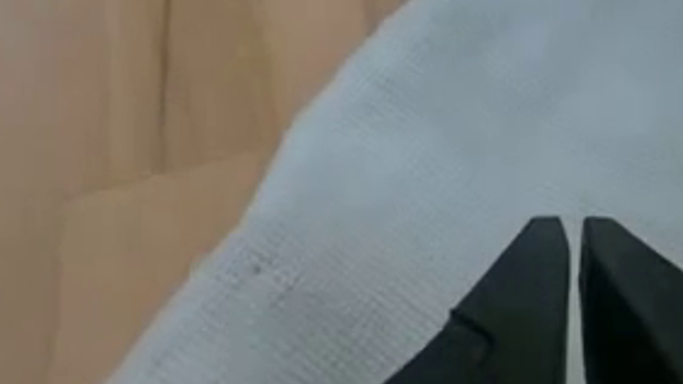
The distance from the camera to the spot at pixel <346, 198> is 6.5 in.
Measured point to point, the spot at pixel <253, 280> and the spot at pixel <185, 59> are 2.8 in apart.
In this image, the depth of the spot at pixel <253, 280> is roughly 6.3 in.
